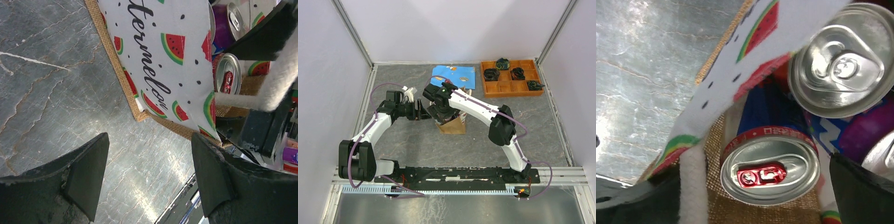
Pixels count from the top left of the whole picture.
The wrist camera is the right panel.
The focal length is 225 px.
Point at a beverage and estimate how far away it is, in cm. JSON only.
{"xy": [770, 171], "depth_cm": 11.2}
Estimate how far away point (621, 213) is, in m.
0.06
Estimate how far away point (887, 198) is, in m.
0.08
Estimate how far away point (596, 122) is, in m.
0.24
